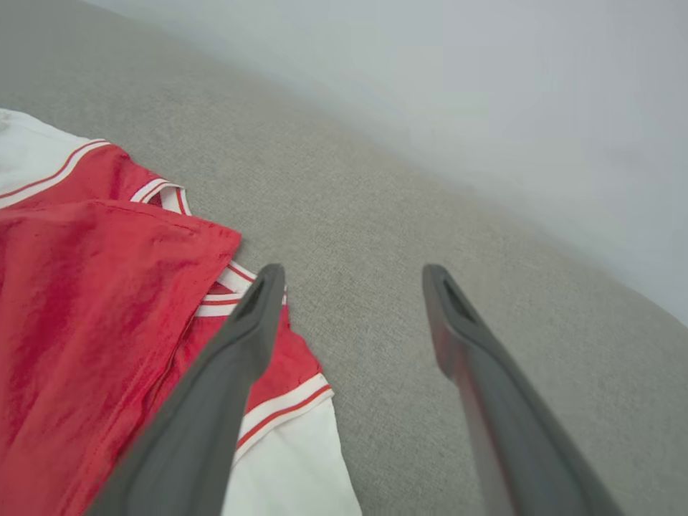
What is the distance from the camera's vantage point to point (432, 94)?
0.499 meters

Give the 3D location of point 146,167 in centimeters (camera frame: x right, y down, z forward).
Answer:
(-19.0, -8.8, 33.5)

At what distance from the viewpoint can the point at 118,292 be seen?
0.792 ft

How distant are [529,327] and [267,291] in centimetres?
30.2

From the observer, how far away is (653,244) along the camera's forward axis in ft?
1.558

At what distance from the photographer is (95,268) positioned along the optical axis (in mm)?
249

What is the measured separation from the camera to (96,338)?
22.6 cm

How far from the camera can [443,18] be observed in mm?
428

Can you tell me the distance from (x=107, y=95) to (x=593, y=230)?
0.665m

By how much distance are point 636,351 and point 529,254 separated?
140mm

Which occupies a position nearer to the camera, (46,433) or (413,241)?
(46,433)

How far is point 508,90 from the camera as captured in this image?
44.5cm

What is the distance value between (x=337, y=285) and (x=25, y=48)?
0.497 metres

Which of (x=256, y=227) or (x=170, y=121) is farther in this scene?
(x=170, y=121)

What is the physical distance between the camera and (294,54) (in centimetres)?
57.1

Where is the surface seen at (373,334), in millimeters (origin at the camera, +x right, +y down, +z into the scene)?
(24, 61, 283)

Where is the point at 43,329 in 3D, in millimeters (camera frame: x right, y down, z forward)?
(-195, 46, 223)

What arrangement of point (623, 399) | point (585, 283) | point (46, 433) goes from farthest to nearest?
point (585, 283)
point (623, 399)
point (46, 433)

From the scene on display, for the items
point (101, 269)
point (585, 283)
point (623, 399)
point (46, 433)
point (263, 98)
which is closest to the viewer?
point (46, 433)

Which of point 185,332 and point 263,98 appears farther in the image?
point 263,98

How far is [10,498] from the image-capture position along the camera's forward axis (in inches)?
7.05

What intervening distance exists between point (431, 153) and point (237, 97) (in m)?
0.306

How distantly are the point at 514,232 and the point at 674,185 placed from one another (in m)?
0.225
